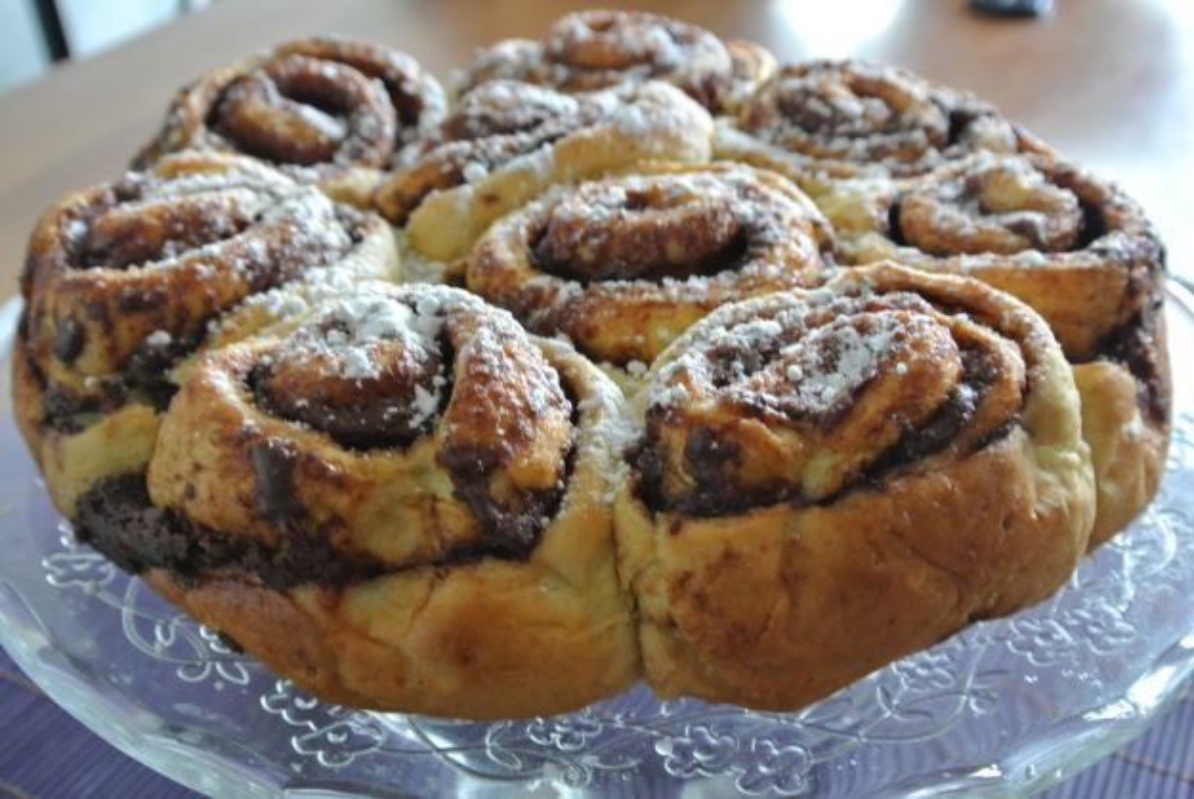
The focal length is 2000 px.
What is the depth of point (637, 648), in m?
0.35
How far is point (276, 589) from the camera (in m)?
0.34
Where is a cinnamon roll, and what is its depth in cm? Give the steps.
Location: (394, 509)
Edge pixels: (104, 486), (612, 559)
Apparent size = sqrt((612 - 104)**2 + (559 - 486)**2) = 513 px
Actual size ~ 8.8 cm
Distance from the camera = focal length * actual size / apparent size = 2000 * 8.8 / 513 = 34.3 cm
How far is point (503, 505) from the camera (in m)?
0.34
